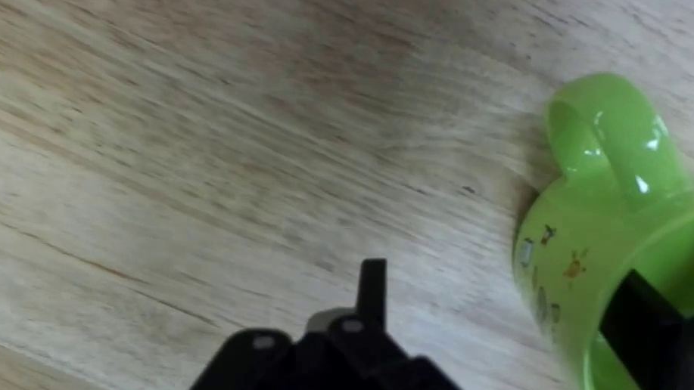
- distance from camera to the surface at (x=517, y=62): 8.5 inches
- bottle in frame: no
- the surface at (x=98, y=119) distance from lens: 9.4 inches
- mug (x, y): (x=581, y=245)
